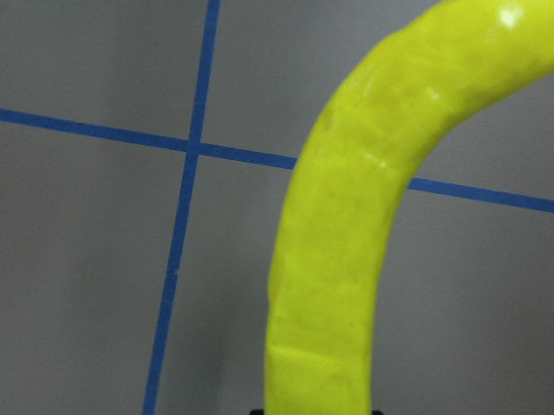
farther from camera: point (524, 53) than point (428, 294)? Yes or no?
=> No.
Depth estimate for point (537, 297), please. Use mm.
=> About 326 mm.
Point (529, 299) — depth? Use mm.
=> About 326 mm.
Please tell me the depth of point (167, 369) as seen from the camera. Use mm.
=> About 334 mm.
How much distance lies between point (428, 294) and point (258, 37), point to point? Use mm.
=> About 249 mm.
